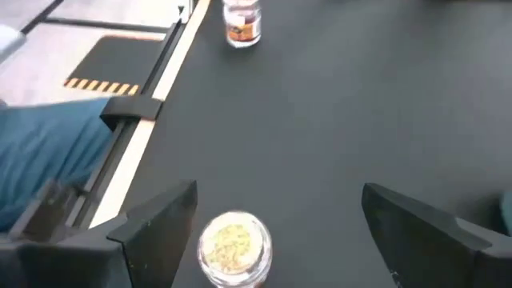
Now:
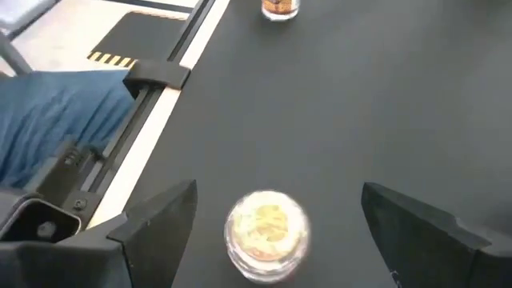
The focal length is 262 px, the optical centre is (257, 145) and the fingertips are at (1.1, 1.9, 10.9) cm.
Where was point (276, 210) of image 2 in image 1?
[240, 229]
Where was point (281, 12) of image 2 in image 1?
[244, 39]
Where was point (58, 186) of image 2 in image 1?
[43, 223]
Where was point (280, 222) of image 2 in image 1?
[243, 238]
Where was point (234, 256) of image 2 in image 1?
[208, 273]
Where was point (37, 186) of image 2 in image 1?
[22, 229]
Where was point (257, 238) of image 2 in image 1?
[224, 255]
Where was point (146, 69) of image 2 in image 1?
[121, 104]
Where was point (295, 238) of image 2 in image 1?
[257, 251]
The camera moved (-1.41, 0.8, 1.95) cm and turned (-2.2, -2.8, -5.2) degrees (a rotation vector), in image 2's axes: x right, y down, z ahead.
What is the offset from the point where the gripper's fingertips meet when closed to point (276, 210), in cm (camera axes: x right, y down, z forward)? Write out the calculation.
Same point in image 1: (240, 229)
Lens distortion: small
Corrected for the turn = (240, 229) rotated by (2.2, 2.8, 5.2) degrees = (246, 217)
Shift in x = 246 - 276 = -30 px
Pixels from centre = 246 - 257 = -11 px
Depth = (focal length * move right - pixels from centre * move ahead) / shift = (262 * (-1.41) - (-11) * 1.95) / (-30) = (-369.42 - (-21.45)) / (-30) = -347.97 / (-30) = 11.6 cm
Right of the camera = (x - centre x) * depth / focal length = (276 - 257) * 11.6 / 262 = 0.8 cm
Down from the camera = (y - centre y) * depth / focal length = (210 - 145) * 11.6 / 262 = 2.9 cm
From the fingertips = (right, down, depth) - fingertips = (0.8, 2.9, 11.6) - (1.1, 1.9, 10.9) = (-0.3, 1.0, 0.7) cm
Between the fingers? maybe
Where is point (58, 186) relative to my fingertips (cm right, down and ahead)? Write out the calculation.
Same point in image 1: (43, 223)
Lens distortion: small
Corrected for the turn = (43, 223) rotated by (2.2, 2.8, 5.2) degrees = (60, 191)
Shift in y = 191 - 186 = 5 px, too small to triangulate
Depth ≈ 15.7 cm
Right of the camera ≈ -12.1 cm
Down from the camera ≈ 2.5 cm
From the fingertips = (right, down, depth) - fingertips = (-12.1, 2.5, 15.7) - (1.1, 1.9, 10.9) = (-13.2, 0.6, 4.8) cm
Between the fingers? no
